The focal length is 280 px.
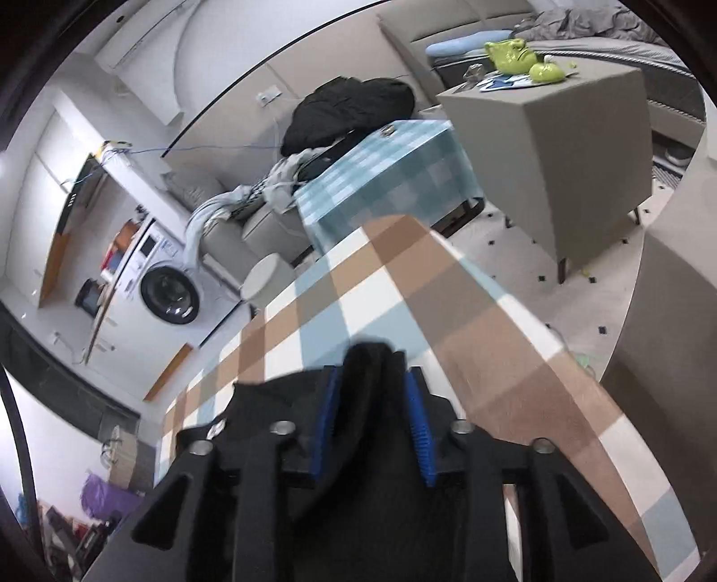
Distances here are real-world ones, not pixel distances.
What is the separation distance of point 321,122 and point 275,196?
0.51 m

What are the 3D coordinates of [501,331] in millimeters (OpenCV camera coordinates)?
(106, 18, 202)

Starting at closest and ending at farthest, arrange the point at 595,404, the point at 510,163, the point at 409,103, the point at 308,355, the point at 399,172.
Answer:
the point at 595,404, the point at 308,355, the point at 510,163, the point at 399,172, the point at 409,103

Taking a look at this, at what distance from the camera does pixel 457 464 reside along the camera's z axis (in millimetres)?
68

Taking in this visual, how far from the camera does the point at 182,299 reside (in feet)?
5.54

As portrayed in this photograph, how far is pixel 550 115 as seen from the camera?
318 millimetres

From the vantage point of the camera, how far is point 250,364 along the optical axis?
0.40 metres

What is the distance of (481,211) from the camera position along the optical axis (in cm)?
97.9

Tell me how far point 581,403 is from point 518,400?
1.87 inches

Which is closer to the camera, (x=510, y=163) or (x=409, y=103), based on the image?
(x=510, y=163)

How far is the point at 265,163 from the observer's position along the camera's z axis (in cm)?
190.6

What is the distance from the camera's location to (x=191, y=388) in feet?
1.62

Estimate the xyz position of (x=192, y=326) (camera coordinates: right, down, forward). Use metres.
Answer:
(-1.389, 0.132, 1.826)

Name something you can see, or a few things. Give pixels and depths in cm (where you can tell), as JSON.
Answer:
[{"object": "garment", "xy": [372, 358]}, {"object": "grey cabinet", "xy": [551, 148], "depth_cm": 36.1}]

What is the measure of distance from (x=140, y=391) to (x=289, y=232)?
7.718 ft

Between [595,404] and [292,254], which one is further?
[292,254]

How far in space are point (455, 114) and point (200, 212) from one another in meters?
1.50

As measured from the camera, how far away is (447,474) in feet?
0.21
